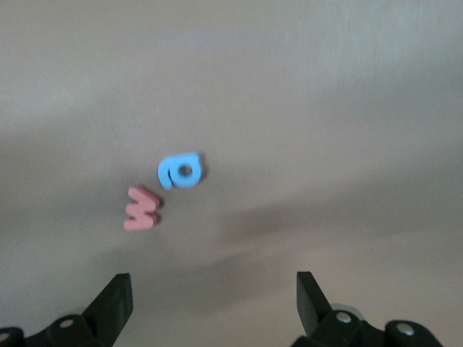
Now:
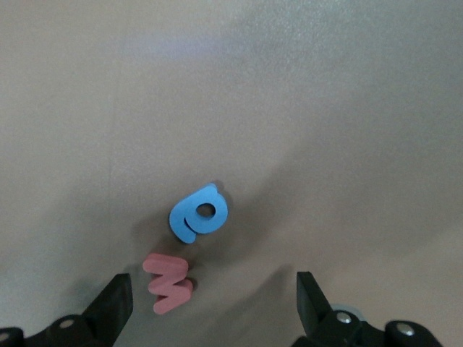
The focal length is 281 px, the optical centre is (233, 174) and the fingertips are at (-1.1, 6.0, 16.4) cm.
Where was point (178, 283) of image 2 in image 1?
[147, 213]
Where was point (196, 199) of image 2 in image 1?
[181, 159]
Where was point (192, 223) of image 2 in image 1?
[173, 176]
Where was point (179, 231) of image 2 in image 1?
[162, 177]
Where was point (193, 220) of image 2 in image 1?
[174, 174]
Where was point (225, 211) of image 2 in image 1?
[199, 176]
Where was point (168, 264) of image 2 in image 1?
[145, 197]
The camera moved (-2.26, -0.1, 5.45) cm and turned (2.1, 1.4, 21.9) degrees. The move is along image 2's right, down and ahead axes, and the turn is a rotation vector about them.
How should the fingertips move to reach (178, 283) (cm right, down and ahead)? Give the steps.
Match in image 1: (147, 213)
Lens distortion: small
Corrected for the turn = (147, 213) rotated by (-2.1, -1.4, -21.9) degrees = (162, 255)
Parallax in y = 255 - 283 = -28 px
Pixels from centre = 255 - 174 = 81 px
Depth = (focal length * move down - pixels from centre * move ahead) / parallax = (281 * (-0.1) - 81 * 5.45) / (-28) = (-28.1 - 441.45) / (-28) = -469.55 / (-28) = 16.8 cm
Right of the camera = (x - centre x) * depth / focal length = (178 - 233) * 16.8 / 281 = -3.3 cm
Down from the camera = (y - centre y) * depth / focal length = (283 - 174) * 16.8 / 281 = 6.5 cm
Offset = (right, down, depth) - fingertips = (-3.3, 6.5, 16.8) - (-1.1, 6.0, 16.4) = (-2.2, 0.5, 0.4) cm
Would the fingertips close on that exact spot? maybe
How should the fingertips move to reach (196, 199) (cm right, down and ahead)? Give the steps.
Match in image 1: (181, 159)
Lens distortion: small
Corrected for the turn = (181, 159) rotated by (-2.1, -1.4, -21.9) degrees = (174, 191)
Parallax in x = 174 - 196 = -22 px
Pixels from centre = 174 - 233 = -59 px
Depth = (focal length * move right - pixels from centre * move ahead) / parallax = (281 * (-2.26) - (-59) * 5.45) / (-22) = (-635.06 - (-321.55)) / (-22) = -313.51 / (-22) = 14.3 cm
Right of the camera = (x - centre x) * depth / focal length = (196 - 233) * 14.3 / 281 = -1.9 cm
Down from the camera = (y - centre y) * depth / focal length = (199 - 174) * 14.3 / 281 = 1.3 cm
Offset = (right, down, depth) - fingertips = (-1.9, 1.3, 14.3) - (-1.1, 6.0, 16.4) = (-0.8, -4.7, -2.1) cm
Would the fingertips close on that exact spot? no
